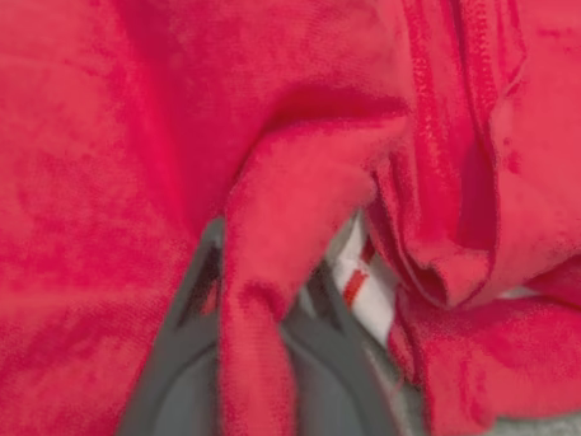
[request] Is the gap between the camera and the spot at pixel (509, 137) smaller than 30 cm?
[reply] Yes.
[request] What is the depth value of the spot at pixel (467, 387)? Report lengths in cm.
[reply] 13.1 cm.
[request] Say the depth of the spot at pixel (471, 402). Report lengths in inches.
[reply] 5.1 in.
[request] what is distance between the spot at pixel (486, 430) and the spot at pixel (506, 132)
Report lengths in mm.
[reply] 63 mm.
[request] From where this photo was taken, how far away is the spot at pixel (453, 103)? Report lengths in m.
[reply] 0.163 m.
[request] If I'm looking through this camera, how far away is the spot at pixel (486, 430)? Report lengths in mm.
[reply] 131 mm.
